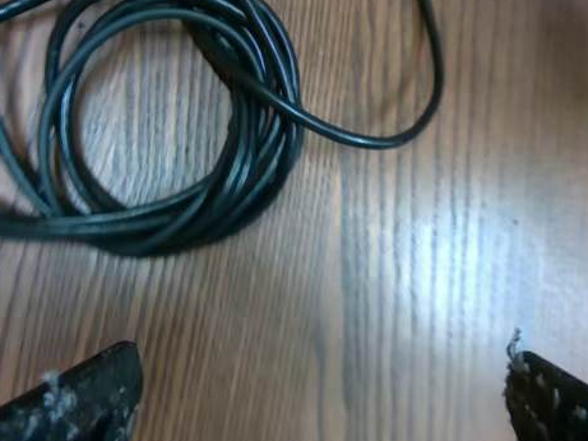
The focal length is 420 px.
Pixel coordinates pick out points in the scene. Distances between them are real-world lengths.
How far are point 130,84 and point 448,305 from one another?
171 millimetres

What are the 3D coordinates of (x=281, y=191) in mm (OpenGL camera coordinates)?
(-5, 12, -181)

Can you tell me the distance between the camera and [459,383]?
0.198 m

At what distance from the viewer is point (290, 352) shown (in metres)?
0.182

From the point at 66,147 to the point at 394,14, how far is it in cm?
15.2

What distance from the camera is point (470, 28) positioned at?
19.9 centimetres

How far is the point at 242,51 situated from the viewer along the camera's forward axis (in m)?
0.157

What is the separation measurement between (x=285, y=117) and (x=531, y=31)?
5.83 inches

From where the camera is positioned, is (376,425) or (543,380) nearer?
(543,380)

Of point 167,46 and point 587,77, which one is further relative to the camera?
point 587,77

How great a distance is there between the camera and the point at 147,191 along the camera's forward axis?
171mm

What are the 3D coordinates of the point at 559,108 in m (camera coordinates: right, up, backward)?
(0.142, 0.060, -0.209)

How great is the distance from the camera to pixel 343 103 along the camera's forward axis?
0.186 metres

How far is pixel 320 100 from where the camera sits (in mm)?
184

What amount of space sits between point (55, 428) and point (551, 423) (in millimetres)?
88

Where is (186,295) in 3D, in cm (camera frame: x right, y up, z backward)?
(-4.3, -3.0, -17.4)

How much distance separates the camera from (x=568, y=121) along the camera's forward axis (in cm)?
21.0

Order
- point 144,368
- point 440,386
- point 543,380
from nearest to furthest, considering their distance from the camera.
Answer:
point 543,380
point 144,368
point 440,386

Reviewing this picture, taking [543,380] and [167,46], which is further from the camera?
[167,46]

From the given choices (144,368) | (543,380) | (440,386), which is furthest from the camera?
(440,386)

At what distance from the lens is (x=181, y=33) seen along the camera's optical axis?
0.568 feet

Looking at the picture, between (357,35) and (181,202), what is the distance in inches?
4.30

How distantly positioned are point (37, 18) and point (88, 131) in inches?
1.78
